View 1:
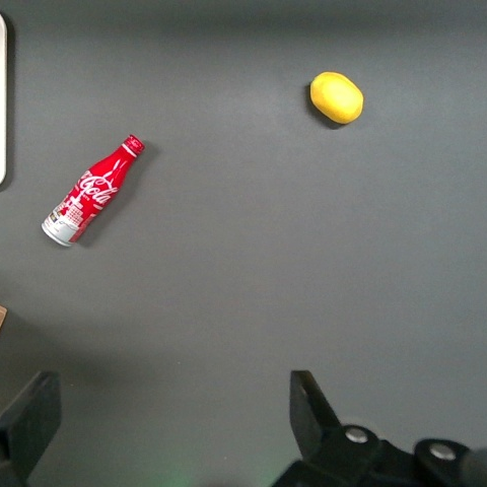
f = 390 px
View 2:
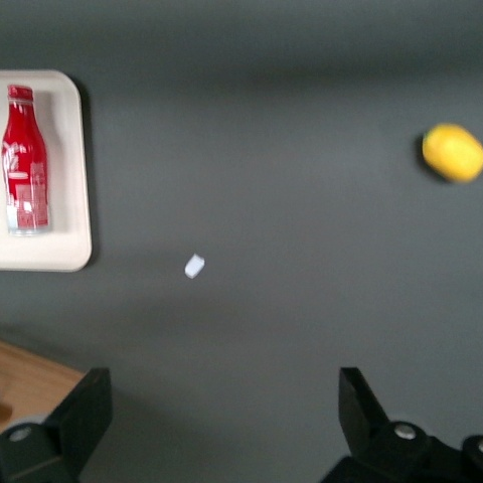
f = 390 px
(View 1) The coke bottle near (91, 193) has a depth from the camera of 54 cm.
